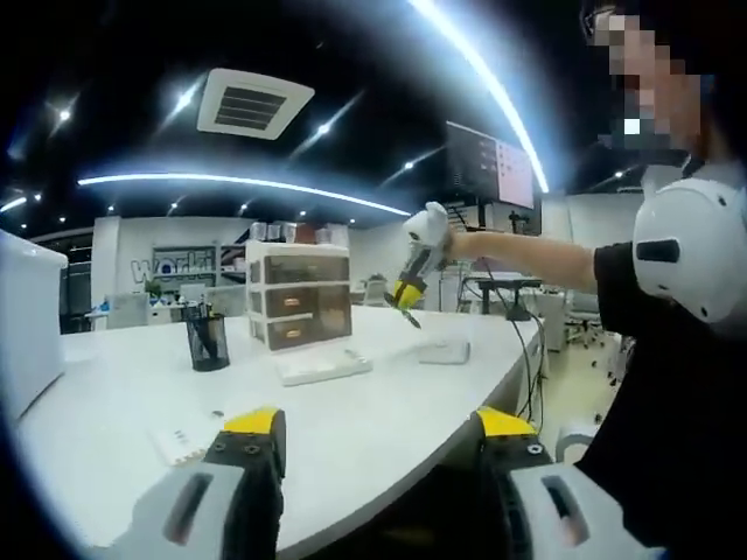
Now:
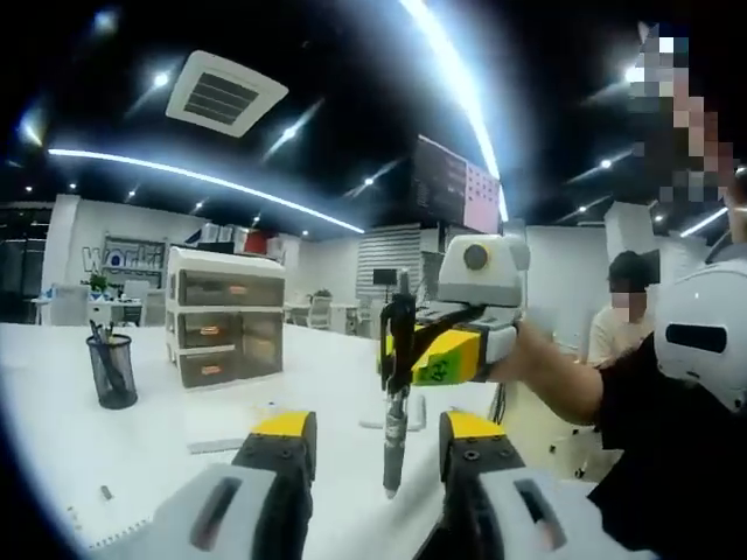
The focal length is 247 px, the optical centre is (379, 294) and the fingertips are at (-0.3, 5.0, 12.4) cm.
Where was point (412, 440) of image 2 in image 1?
[459, 369]
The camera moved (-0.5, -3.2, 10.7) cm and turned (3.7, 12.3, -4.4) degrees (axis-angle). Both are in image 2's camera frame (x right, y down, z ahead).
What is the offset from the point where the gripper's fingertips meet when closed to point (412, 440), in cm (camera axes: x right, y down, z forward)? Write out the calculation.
Same point in image 1: (459, 369)
Lens distortion: too large to triangulate
Depth by eye ≈ 26.7 cm
Right of the camera ≈ 4.2 cm
Down from the camera ≈ 18.1 cm
From the fingertips = (right, down, depth) - fingertips = (4.2, 18.1, 26.7) - (-0.3, 5.0, 12.4) = (4.5, 13.1, 14.3) cm
If I closed now, would that point be between the fingertips? no
